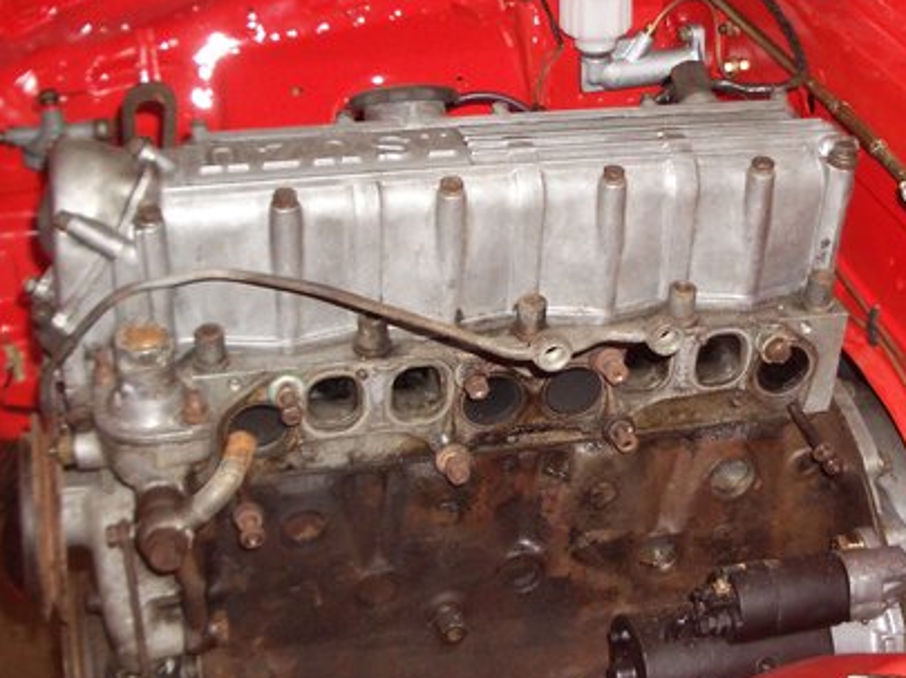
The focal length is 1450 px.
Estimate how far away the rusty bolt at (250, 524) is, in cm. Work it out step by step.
Endpoints: (243, 500), (255, 549)
True size ≈ 2.9 cm
Apparent size = sqrt((255 - 243)^2 + (549 - 500)^2) = 50 px
Depth = focal length * true size / apparent size = 1450 * 2.9 / 50 = 84.1 cm
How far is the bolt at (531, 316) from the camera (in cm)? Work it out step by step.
Endpoints: (529, 293), (529, 341)
True size ≈ 2.8 cm
Apparent size = 341 - 293 = 48 px
Depth = focal length * true size / apparent size = 1450 * 2.8 / 48 = 84.6 cm
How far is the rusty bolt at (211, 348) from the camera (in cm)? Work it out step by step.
Endpoints: (209, 323), (209, 372)
True size ≈ 2.8 cm
Apparent size = 372 - 323 = 49 px
Depth = focal length * true size / apparent size = 1450 * 2.8 / 49 = 82.9 cm
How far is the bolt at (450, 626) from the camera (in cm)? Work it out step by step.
Endpoints: (450, 602), (450, 645)
True size ≈ 2.8 cm
Apparent size = 645 - 602 = 43 px
Depth = focal length * true size / apparent size = 1450 * 2.8 / 43 = 94.4 cm
